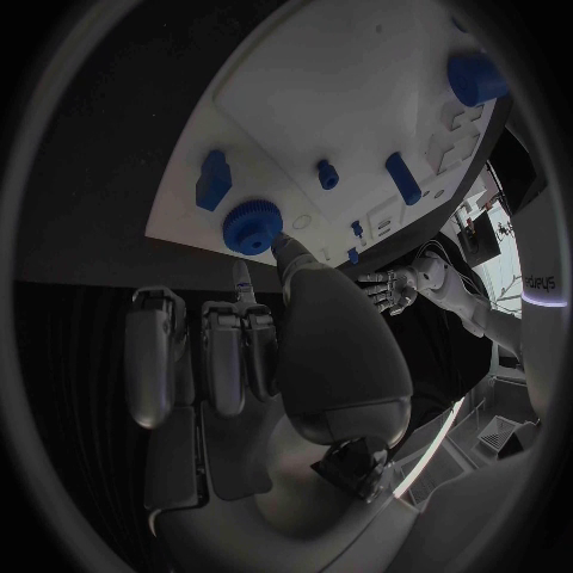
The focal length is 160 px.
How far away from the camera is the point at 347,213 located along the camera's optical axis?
19.4cm

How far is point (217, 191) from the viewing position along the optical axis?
0.261 ft

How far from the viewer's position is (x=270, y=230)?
0.148 m

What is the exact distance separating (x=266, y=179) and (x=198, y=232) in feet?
0.251

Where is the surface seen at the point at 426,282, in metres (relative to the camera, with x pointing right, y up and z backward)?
(0.411, 0.008, -0.349)

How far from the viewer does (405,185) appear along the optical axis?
9.7 cm

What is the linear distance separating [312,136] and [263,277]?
240 millimetres

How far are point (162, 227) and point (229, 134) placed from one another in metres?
0.088

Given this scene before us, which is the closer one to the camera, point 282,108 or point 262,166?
point 282,108

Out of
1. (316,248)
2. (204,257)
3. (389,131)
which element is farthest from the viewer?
(316,248)

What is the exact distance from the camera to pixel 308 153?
0.295 feet

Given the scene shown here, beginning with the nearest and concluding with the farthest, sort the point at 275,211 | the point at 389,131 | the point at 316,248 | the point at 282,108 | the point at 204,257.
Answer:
the point at 282,108
the point at 389,131
the point at 275,211
the point at 204,257
the point at 316,248

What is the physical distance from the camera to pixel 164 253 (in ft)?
0.483

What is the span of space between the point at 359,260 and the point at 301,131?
42.4 cm

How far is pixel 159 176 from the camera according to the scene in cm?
8.1

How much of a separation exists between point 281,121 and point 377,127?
0.228 feet

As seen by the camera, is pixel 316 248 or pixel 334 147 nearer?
pixel 334 147

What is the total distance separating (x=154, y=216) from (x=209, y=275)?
0.421ft

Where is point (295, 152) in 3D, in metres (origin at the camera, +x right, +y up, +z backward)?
(0.008, 0.067, -0.087)

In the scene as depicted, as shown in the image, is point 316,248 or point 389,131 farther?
point 316,248

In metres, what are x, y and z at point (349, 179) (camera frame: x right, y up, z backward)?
(0.058, 0.074, -0.122)

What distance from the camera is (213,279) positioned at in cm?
24.2

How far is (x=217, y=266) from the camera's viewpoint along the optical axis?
213mm
